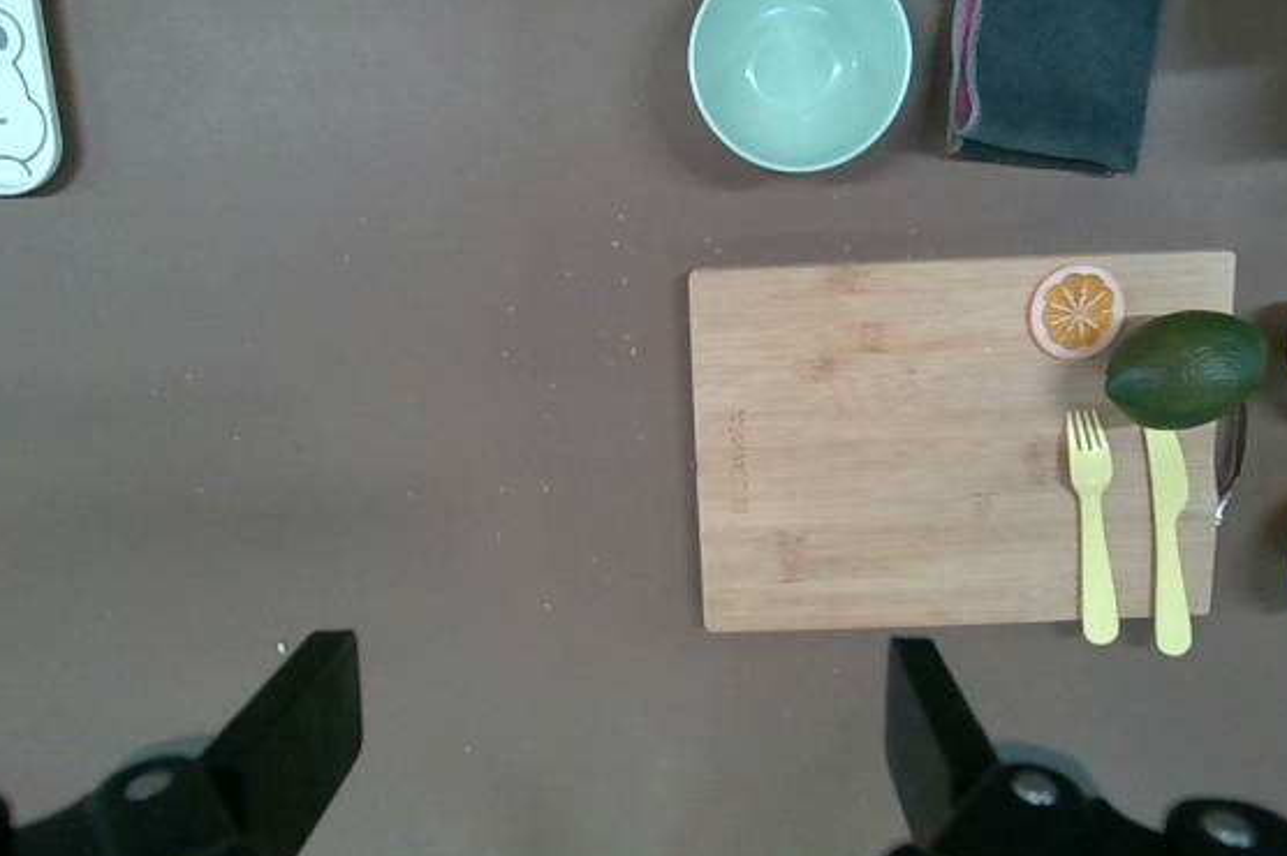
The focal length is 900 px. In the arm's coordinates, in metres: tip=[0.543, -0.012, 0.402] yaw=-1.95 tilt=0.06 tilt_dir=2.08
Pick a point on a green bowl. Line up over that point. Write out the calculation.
Green bowl: pixel (802, 33)
Where the gripper would land: (690, 326)
Gap right in the picture ≈ 0.067 m
Gap up in the picture ≈ 0.171 m
Picture right, in the arm's axes = (cos(yaw), sin(yaw)) = (cos(-1.95), sin(-1.95)) = (-0.370, -0.929)
Picture up, in the arm's axes = (-sin(yaw), cos(yaw)) = (0.929, -0.370)
Move = gap right × picture right + gap up × picture up = 0.067 × (-0.370, -0.929) + 0.171 × (0.929, -0.370) = (0.134, -0.126) m
Goal = tip + move = (0.543, -0.012) + (0.134, -0.126) = (0.677, -0.138) m
Distance to move = √(0.134² + (-0.126)²) = 0.184 m
Lined up before the move (within 0.02 m)? 0.184 ≥ 0.02, so no
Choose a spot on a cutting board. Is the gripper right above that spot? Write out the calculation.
Cutting board: pixel (883, 489)
Where the gripper would land: (690, 326)
Gap right in the picture ≈ 0.120 m
Gap up in the picture ≈ -0.106 m
Picture right, in the arm's axes = (cos(yaw), sin(yaw)) = (cos(-1.95), sin(-1.95)) = (-0.370, -0.929)
Picture up, in the arm's axes = (-sin(yaw), cos(yaw)) = (0.929, -0.370)
Move = gap right × picture right + gap up × picture up = 0.120 × (-0.370, -0.929) + (-0.106) × (0.929, -0.370) = (-0.143, -0.072) m
Goal = tip + move = (0.543, -0.012) + (-0.143, -0.072) = (0.400, -0.084) m
Distance to move = √((-0.143)² + (-0.072)²) = 0.160 m
Lined up (within 0.02 m)? 0.160 ≥ 0.02, so no
